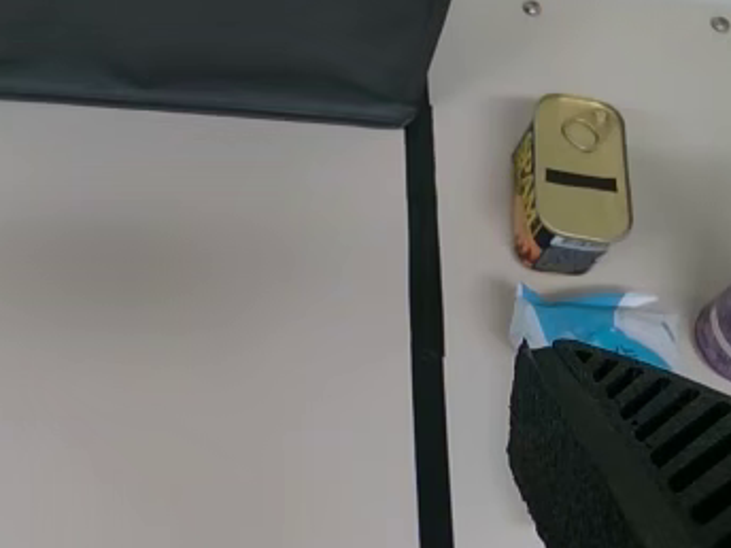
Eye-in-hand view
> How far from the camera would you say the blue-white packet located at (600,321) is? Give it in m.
0.450
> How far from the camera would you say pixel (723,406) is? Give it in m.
0.097
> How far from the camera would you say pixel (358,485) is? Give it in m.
0.434
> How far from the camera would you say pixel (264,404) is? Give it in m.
0.447
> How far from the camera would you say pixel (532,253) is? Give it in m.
0.499
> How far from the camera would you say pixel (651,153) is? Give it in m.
0.570
